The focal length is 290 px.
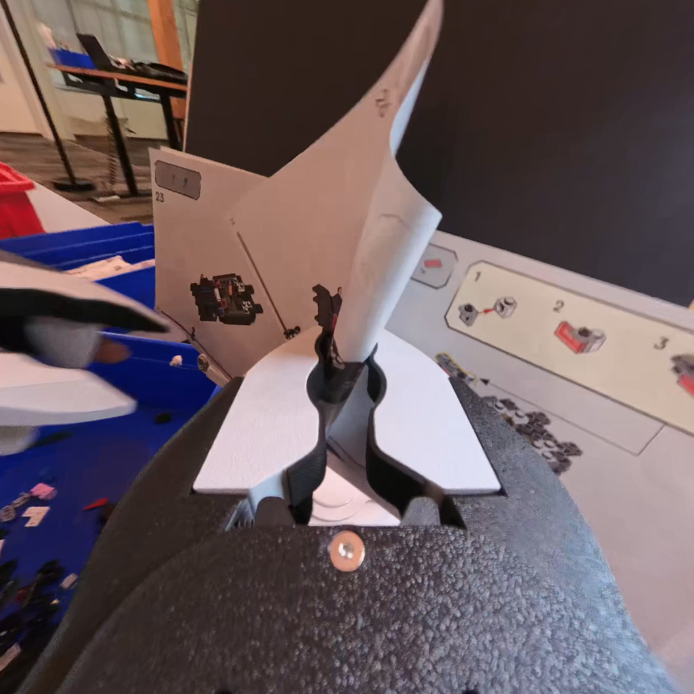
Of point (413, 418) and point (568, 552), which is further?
point (413, 418)

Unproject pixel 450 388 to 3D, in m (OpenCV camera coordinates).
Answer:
(0.032, 0.013, 0.090)

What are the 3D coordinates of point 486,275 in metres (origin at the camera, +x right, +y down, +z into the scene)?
(0.055, -0.028, 0.115)

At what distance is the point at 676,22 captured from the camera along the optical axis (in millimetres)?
89

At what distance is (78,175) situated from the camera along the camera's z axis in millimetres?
3388

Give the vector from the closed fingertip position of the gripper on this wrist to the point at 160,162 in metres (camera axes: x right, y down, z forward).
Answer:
(-0.132, -0.123, 0.062)

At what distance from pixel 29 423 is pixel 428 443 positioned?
0.148 m

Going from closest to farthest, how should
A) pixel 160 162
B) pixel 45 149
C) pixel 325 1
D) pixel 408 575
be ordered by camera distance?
pixel 408 575, pixel 325 1, pixel 160 162, pixel 45 149

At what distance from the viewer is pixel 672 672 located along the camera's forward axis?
10.8 cm

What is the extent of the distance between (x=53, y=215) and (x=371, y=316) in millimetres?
951

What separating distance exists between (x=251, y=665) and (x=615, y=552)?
0.463 feet

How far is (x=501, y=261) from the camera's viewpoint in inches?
4.44

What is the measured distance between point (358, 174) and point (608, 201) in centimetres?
9.1

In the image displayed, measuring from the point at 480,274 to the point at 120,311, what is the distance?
18.6cm

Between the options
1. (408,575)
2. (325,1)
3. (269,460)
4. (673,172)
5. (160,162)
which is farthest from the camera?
(160,162)

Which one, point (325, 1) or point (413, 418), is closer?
point (413, 418)

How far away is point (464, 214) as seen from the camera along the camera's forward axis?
122 mm

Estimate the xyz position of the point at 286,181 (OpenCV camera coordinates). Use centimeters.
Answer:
(-2.9, -8.0, 14.1)

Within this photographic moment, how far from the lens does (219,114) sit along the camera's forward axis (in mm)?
183

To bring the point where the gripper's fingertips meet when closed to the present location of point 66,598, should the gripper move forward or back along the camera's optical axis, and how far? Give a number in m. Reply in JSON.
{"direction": "forward", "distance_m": 0.077}

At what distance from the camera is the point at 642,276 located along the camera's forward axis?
9.8 centimetres

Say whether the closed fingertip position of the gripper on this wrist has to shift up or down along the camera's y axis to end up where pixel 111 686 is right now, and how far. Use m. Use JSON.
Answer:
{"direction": "down", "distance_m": 0.051}

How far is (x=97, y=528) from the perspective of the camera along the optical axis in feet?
0.851

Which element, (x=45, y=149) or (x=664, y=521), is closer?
(x=664, y=521)

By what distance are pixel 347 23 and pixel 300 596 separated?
8.20 inches

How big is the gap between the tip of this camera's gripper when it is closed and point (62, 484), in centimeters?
34.1

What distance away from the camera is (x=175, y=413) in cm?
36.3
